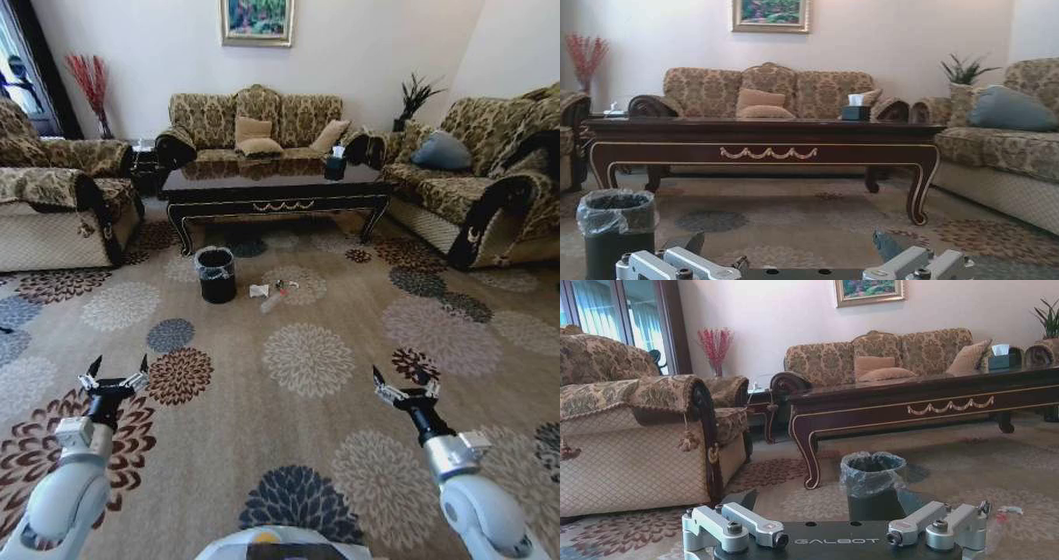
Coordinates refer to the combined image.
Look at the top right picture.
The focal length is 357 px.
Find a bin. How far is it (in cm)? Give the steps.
Pixel: (618, 235)
Opposite edges: (585, 243), (655, 233)
Size in the image = sqrt((655 - 585)^2 + (243 - 233)^2) = 71 px
Physical size: about 20.8 cm
Depth = focal length * physical size / size in the image = 357 * 20.8 / 71 = 104.6 cm
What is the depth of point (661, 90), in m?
3.655
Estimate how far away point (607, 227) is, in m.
1.063
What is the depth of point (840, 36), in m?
3.688
